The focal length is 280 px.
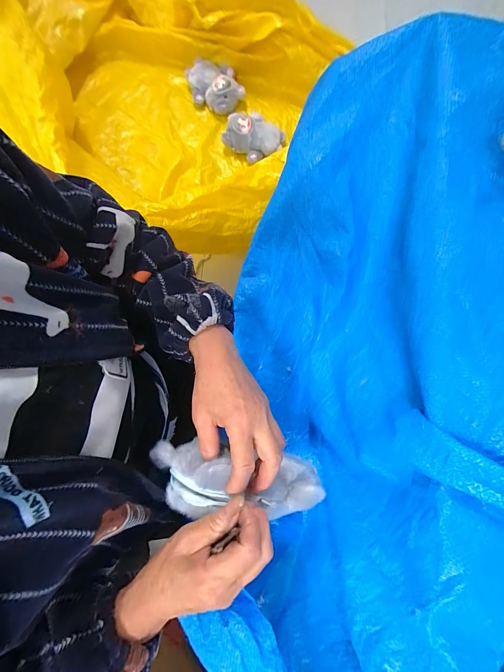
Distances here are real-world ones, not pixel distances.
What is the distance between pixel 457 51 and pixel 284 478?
57.8 centimetres

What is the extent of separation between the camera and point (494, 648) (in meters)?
0.227

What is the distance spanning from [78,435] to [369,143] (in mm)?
526

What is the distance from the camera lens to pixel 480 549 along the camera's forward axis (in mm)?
241

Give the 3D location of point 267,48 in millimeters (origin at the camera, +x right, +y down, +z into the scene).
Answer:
(46, -826, 810)

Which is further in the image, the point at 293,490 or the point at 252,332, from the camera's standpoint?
the point at 252,332

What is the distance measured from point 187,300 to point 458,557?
12.91 inches

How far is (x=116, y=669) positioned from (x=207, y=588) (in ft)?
0.292

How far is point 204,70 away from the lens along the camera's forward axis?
0.860m

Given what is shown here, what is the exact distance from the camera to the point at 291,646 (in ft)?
1.130

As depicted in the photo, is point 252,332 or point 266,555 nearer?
point 266,555

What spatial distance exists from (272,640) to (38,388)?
354 mm

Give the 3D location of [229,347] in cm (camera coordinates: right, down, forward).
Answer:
(-2.3, 1.2, 28.5)

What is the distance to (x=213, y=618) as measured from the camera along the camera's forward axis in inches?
12.66

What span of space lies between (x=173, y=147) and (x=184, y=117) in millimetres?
121

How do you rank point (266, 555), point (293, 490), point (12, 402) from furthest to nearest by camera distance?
point (293, 490) > point (266, 555) > point (12, 402)

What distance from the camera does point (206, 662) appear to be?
1.053 feet

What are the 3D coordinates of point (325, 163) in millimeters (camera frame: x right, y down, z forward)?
(108, -254, 414)

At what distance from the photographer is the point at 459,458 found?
0.251 metres

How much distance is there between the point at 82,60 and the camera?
2.639 feet

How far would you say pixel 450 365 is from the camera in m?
0.285

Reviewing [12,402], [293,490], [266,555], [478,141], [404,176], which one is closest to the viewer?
[12,402]

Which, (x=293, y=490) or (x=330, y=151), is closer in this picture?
(x=293, y=490)
